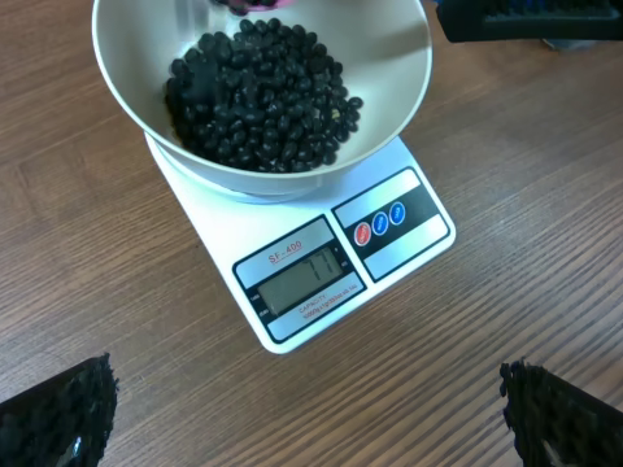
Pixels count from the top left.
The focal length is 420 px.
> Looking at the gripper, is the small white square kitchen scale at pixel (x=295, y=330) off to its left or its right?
left
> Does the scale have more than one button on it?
Yes, it has three.
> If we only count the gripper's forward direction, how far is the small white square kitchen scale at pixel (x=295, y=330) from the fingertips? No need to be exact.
roughly 132 millimetres
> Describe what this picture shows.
A white bowl of small, shiny black beans or beads sits on a white digital scale on a brown wood-grain surface, with black gripper parts at the edges of the view.
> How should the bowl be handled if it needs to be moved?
Grip it firmly by the rim and keep it level so the contents don't spill.
